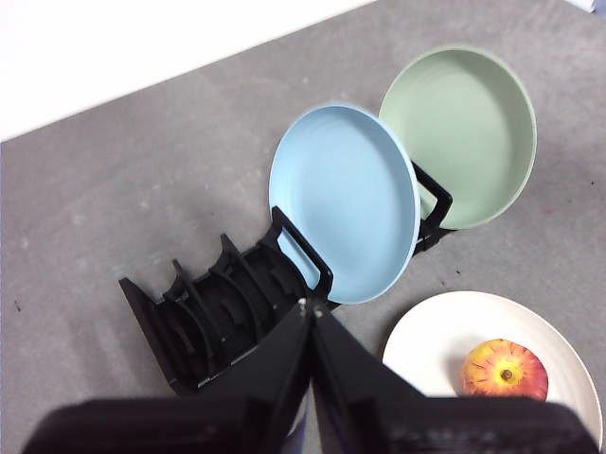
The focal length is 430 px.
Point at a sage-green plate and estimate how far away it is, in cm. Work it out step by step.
Location: (459, 113)
Endpoints: (424, 54), (509, 205)
Size in the image = √((509 − 424)² + (205 − 54)²) = 173 px
Physical size ≈ 19.9 cm
Distance = focal length × physical size ÷ size in the image = 430 × 19.9 ÷ 173 = 49.5 cm
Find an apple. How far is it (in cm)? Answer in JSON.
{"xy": [499, 368], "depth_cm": 38.0}
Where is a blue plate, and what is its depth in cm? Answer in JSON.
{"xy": [344, 180], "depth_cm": 45.7}
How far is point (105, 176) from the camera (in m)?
0.599
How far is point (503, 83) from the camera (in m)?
0.447
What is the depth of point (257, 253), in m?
0.508
